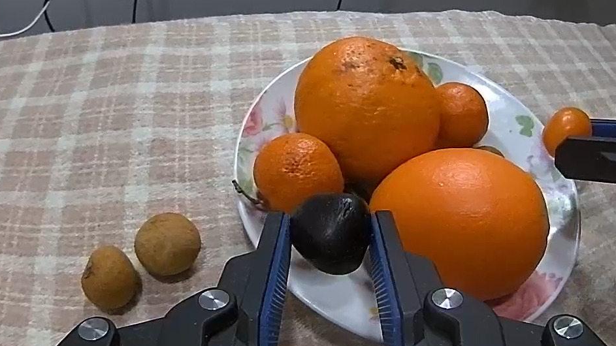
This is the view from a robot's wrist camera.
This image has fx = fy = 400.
Operator: As seen in the frame, should the white floral plate at (343, 300) be carried up or down to reach the small dark fruit at (328, 223)?
Robot: up
Operator: The gripper's maximum opening is 5 cm. Is the small dark fruit at (328, 223) narrow enough to go between the fingers?
Robot: yes
